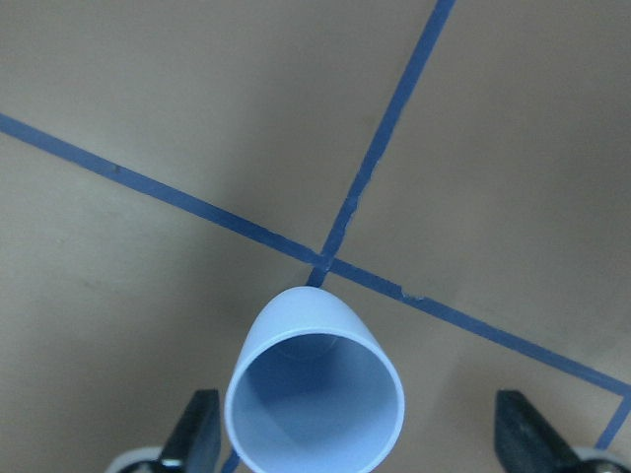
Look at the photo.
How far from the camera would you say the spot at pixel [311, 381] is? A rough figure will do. 0.30 meters from the camera.
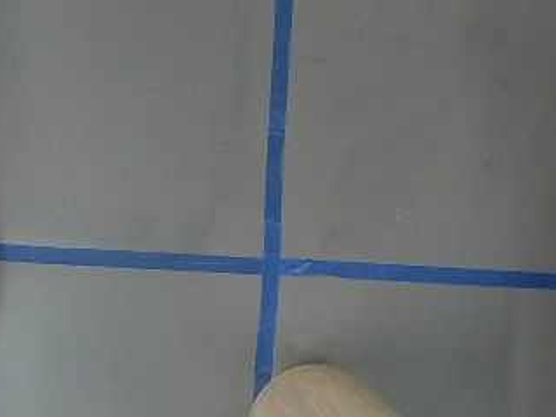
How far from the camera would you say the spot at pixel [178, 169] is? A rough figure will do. 0.47 meters from the camera.
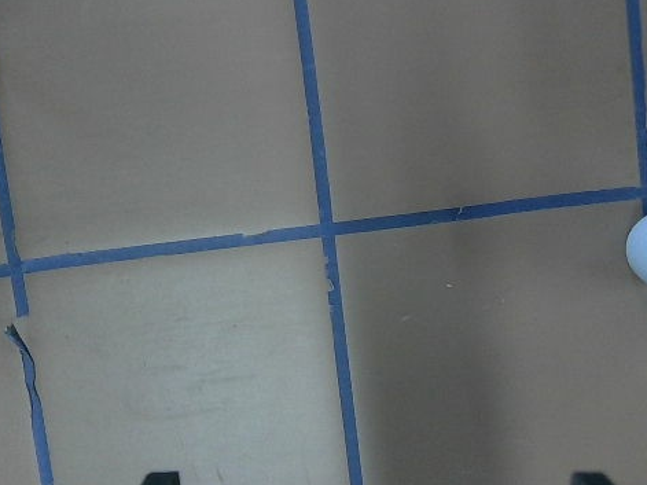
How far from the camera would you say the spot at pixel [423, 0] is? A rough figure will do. 0.47 meters from the camera.
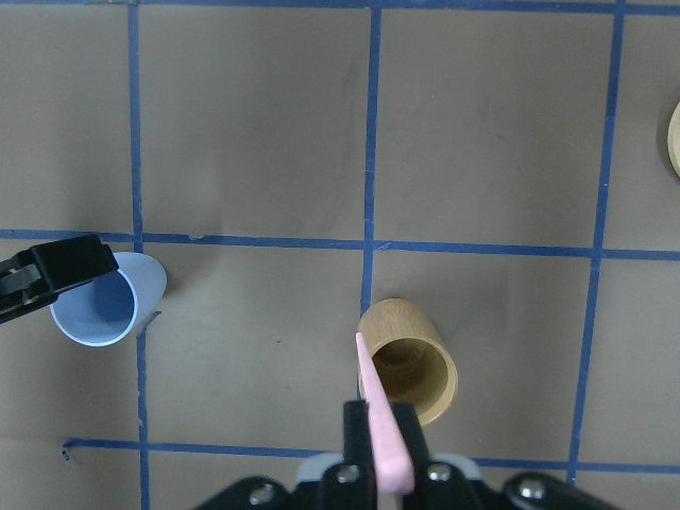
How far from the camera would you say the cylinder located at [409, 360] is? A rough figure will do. 0.50 meters from the camera.
